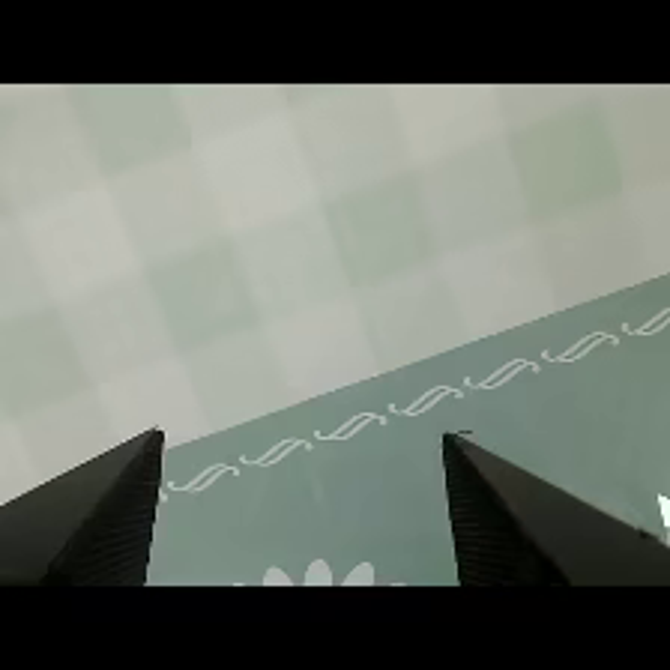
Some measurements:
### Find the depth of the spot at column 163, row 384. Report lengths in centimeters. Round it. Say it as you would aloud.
Thirty-one centimetres

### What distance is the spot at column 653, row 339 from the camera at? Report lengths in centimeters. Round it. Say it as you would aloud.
Thirty-one centimetres

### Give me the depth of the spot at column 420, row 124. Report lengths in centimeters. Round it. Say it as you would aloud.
Twenty-eight centimetres

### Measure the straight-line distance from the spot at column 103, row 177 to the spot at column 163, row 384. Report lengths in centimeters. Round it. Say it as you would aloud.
Nine centimetres

